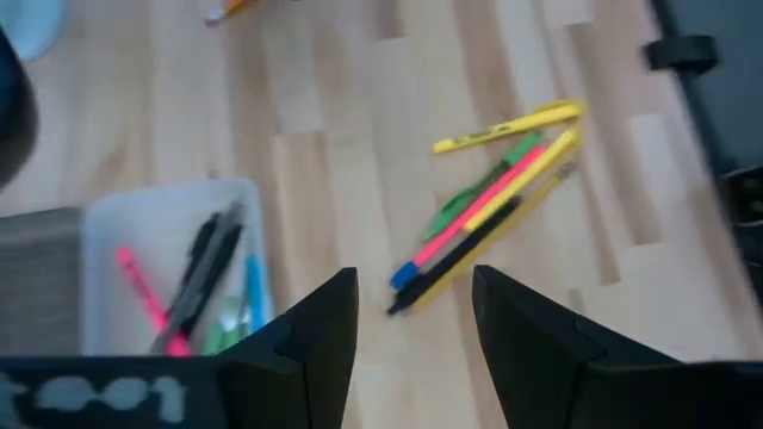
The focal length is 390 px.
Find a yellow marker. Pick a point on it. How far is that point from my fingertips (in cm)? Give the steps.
Where the fingertips would meet: pixel (419, 286), depth ≈ 11.0 cm
Yellow marker: pixel (560, 111), depth ≈ 33.2 cm
Ahead = object depth − fingertip depth = 33.2 − 11.0 = 22.2 cm
Right of the fingertips ≈ 14.3 cm
Down from the fingertips ≈ -11.2 cm
Distance = √(ahead² + right² + down²) = √(22.2² + 14.3² + (-11.2)²) = 28.7 cm
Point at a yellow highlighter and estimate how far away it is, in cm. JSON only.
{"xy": [550, 160], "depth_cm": 32.5}
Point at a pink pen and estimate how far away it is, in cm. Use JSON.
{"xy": [138, 280], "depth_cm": 30.1}
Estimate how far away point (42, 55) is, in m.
0.369
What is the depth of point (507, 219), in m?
0.319
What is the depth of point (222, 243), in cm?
31.2
